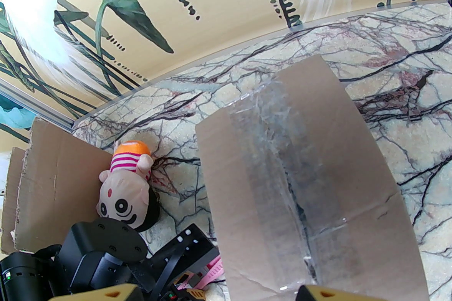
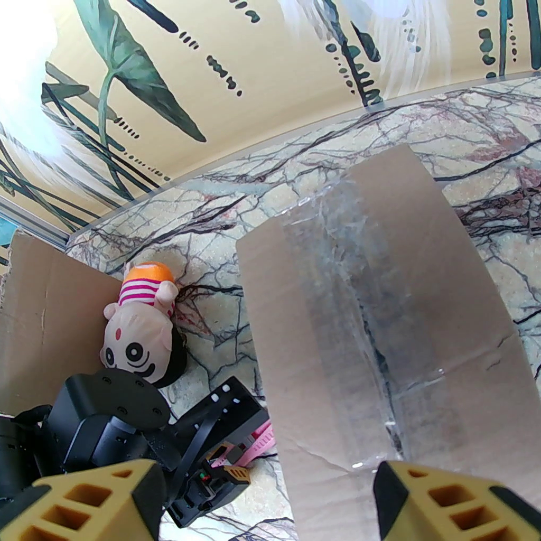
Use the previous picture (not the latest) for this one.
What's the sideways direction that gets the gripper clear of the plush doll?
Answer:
right
